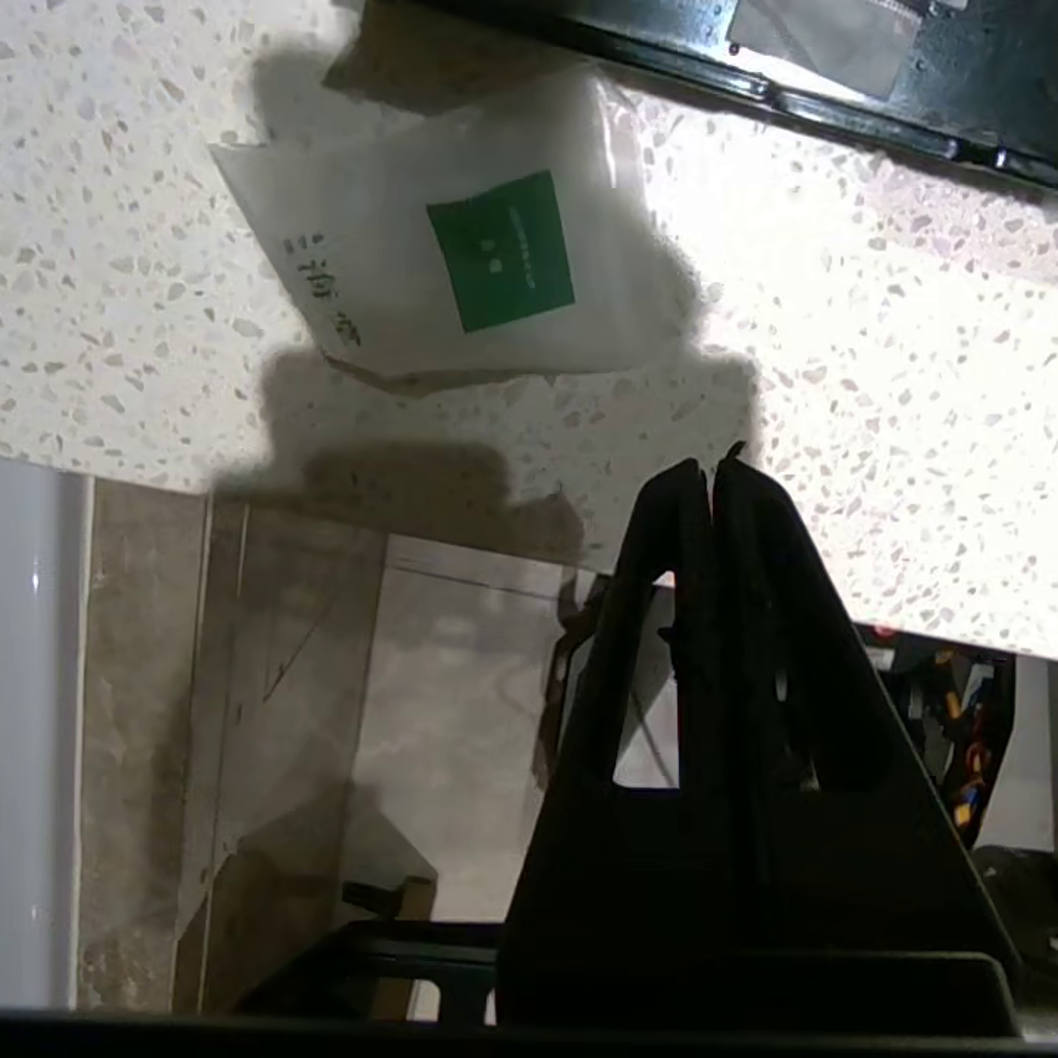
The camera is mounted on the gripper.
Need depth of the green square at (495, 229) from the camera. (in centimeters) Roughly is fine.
20 centimeters

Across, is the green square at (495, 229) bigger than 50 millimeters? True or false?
false

